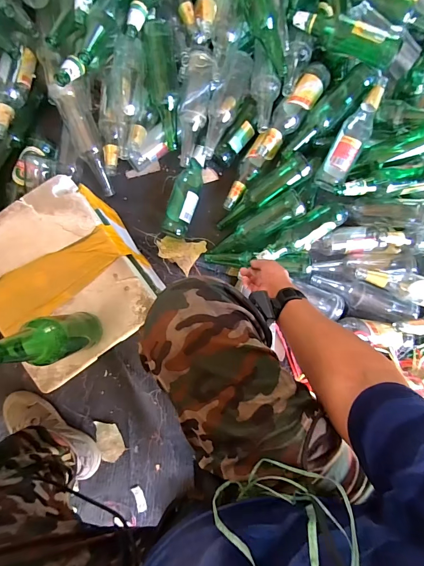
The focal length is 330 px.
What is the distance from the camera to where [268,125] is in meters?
0.772

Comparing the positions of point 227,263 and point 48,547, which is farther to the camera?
point 227,263

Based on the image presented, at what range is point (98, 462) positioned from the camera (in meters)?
0.782

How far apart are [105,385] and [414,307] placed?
77.9cm

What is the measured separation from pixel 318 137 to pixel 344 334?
0.553m

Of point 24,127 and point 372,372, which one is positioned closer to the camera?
point 372,372

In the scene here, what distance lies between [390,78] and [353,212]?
33.8cm

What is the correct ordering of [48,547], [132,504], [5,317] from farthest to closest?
[132,504] > [5,317] > [48,547]

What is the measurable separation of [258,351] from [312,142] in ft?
2.153

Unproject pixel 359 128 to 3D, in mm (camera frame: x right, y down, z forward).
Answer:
(342, -357, 756)

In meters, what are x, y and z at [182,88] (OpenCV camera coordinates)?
(-0.071, -0.471, 0.794)

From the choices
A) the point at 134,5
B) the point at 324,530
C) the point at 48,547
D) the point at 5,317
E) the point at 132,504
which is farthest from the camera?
the point at 132,504

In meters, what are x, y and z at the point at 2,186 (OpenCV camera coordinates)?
(-0.517, -0.239, 0.816)

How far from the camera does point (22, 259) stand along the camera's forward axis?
0.606 m

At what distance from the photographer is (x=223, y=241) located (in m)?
0.844

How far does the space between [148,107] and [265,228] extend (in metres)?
0.410

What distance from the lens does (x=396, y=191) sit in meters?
0.773

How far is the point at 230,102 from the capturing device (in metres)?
0.813

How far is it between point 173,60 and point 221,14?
0.511ft

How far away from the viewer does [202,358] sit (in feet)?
1.074

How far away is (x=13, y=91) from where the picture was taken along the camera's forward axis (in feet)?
2.482

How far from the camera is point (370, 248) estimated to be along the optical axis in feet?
2.622

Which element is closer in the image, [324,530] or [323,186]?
[324,530]
